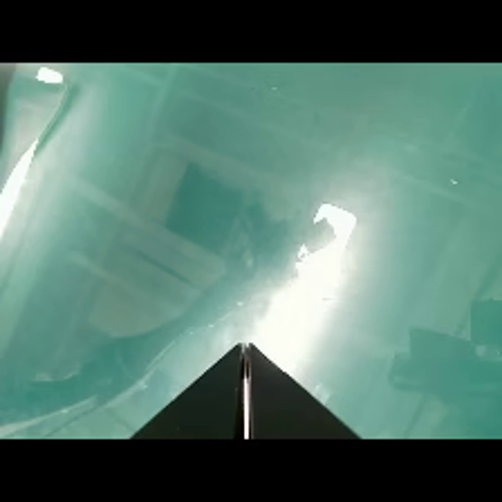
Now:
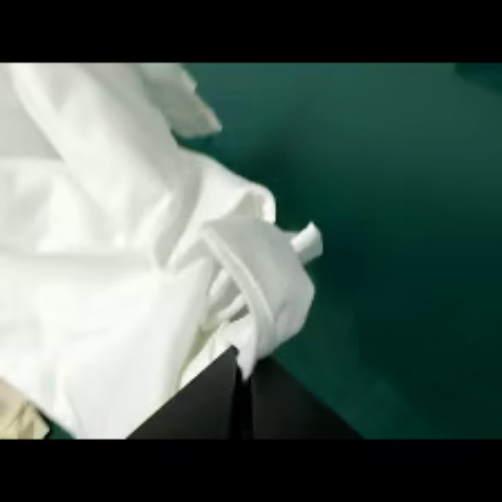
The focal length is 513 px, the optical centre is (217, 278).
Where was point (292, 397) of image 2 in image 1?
on the gripper
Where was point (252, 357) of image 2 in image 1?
moved
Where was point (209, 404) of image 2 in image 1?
on the gripper
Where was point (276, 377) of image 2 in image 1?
on the gripper
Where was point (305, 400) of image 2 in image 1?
on the gripper
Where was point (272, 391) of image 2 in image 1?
on the gripper
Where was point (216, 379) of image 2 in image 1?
on the gripper
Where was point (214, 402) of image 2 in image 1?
on the gripper
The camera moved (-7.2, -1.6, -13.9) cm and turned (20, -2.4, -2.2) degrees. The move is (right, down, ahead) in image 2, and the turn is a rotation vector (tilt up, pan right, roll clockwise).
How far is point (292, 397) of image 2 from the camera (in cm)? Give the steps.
In image 1: it moves with the camera, so can't triangulate
Depth ≈ 12.3 cm
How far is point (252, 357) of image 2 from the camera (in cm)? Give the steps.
In image 1: it moved, so can't triangulate
Depth ≈ 14.7 cm
